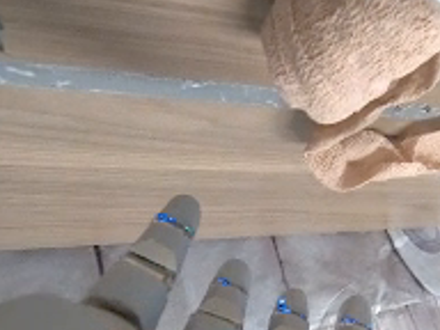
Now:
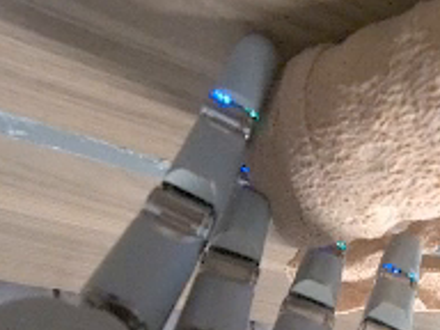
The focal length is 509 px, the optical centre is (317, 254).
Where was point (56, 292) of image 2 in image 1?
[98, 247]
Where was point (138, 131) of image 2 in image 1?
[164, 56]
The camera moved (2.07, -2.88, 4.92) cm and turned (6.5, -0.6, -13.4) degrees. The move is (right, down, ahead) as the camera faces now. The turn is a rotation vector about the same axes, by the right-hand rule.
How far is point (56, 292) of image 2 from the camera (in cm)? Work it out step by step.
In image 1: (98, 247)
Lens distortion: small
With the camera's turn undone = (98, 247) rotated by (-6.5, 0.6, 13.4) degrees = (105, 254)
Parallax in x = 105 - 56 = 49 px
Pixels from centre = 105 - 317 = -212 px
Depth = (focal length * move right - pixels from centre * move ahead) / parallax = (509 * 2.07 - (-212) * 4.92) / 49 = (1053.63 - (-1043.04)) / 49 = 2096.67 / 49 = 42.8 cm
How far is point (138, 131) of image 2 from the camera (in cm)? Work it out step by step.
In image 1: (164, 56)
Lens distortion: small, but non-square pixels can throw off triangulation
Estimated depth ≈ 20.8 cm
